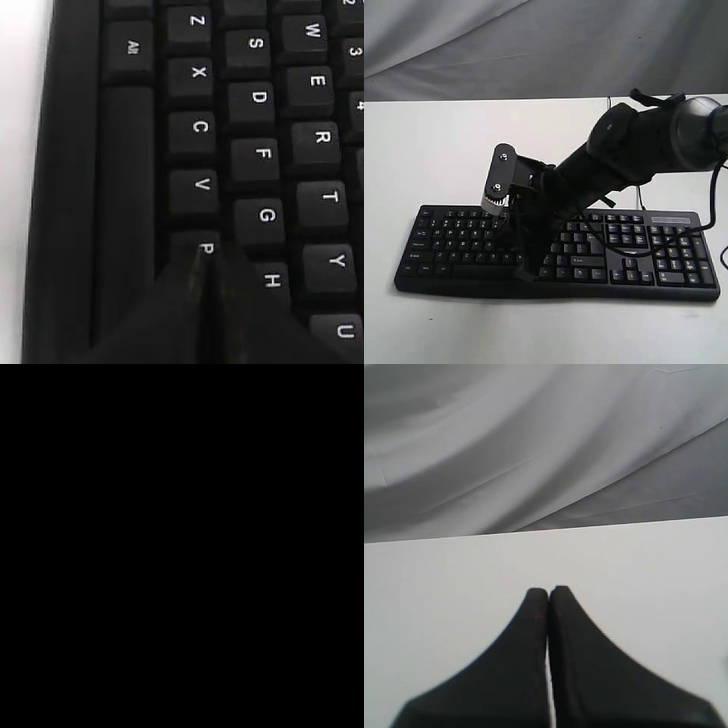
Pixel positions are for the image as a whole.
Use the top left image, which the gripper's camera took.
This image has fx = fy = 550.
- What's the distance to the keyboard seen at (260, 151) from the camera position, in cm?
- 16.8 cm
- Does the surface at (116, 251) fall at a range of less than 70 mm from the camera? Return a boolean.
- false
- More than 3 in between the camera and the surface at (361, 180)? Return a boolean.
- true
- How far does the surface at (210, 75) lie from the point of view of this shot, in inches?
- 6.9 in
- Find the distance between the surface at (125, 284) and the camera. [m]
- 0.160 m
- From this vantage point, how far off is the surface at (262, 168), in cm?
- 16.7 cm
